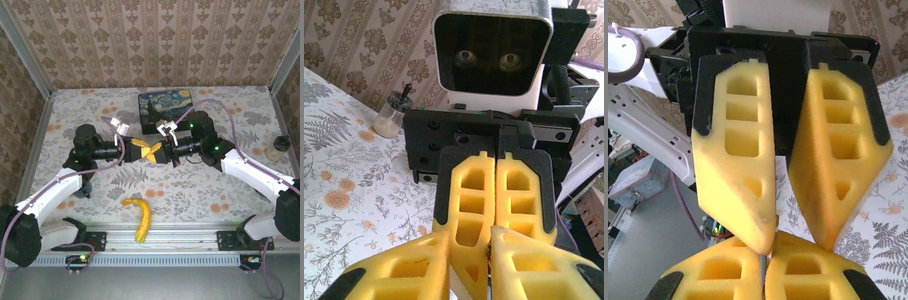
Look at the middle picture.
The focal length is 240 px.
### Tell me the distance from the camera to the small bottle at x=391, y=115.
Approx. 61 centimetres

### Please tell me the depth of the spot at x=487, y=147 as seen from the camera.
Approx. 12 centimetres

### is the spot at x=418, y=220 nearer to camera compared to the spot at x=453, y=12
No

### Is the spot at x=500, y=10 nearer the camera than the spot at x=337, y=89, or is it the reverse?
The spot at x=500, y=10

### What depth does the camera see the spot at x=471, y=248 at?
Approx. 10 centimetres

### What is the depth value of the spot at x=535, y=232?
Approx. 10 centimetres

